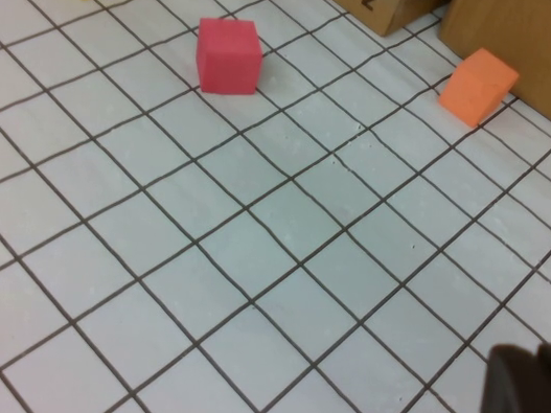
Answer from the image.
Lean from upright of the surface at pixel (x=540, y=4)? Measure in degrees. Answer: 4
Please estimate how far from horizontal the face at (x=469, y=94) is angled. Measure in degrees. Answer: 90
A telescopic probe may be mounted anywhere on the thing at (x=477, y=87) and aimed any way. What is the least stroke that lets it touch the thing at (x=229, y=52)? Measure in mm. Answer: 138
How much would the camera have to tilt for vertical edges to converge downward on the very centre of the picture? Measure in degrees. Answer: 38
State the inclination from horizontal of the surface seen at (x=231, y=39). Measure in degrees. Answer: 1
